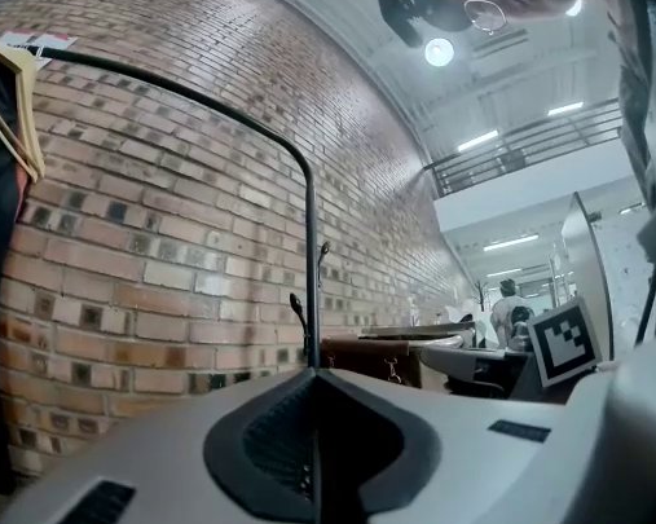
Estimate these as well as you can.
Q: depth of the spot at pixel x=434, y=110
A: The spot at pixel x=434, y=110 sits about 391.1 cm away.
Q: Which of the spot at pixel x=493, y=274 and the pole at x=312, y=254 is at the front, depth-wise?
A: The pole at x=312, y=254 is the nearer one.
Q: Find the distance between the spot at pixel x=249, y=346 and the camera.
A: I'd say 48.3 cm.
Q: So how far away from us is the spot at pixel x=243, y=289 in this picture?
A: The depth is 51.6 cm.
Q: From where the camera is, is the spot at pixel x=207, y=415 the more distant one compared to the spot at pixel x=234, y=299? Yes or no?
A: No
